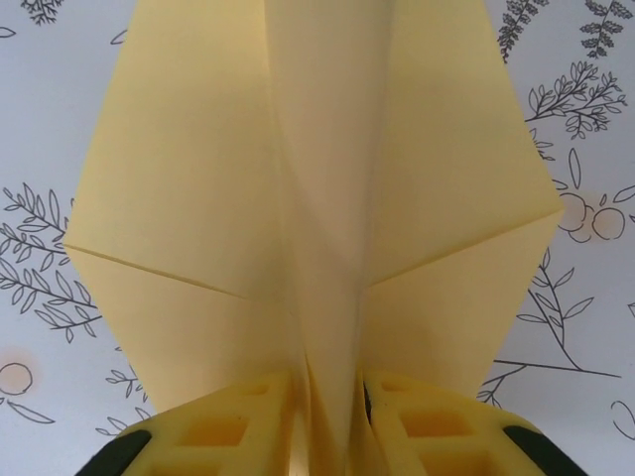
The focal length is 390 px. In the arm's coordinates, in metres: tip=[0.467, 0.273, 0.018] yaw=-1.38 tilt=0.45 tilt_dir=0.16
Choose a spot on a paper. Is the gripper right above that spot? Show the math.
Paper: at (263, 133)
Spot straight below the gripper: (325, 385)
Offset right in the picture ≈ -0.013 m
Offset up in the picture ≈ 0.060 m
Picture right, in the arm's axes = (cos(yaw), sin(yaw)) = (cos(-1.38), sin(-1.38)) = (0.190, -0.982)
Picture up, in the arm's axes = (-sin(yaw), cos(yaw)) = (0.982, 0.190)
Move = offset right × picture right + offset up × picture up = -0.013 × (0.190, -0.982) + 0.060 × (0.982, 0.190) = (0.056, 0.024) m
New position = tip + move = (0.467, 0.273) + (0.056, 0.024) = (0.523, 0.297) m
Distance to move = √(0.056² + 0.024²) = 0.061 m
Lined up (within 0.02 m)? 0.061 ≥ 0.02, so no
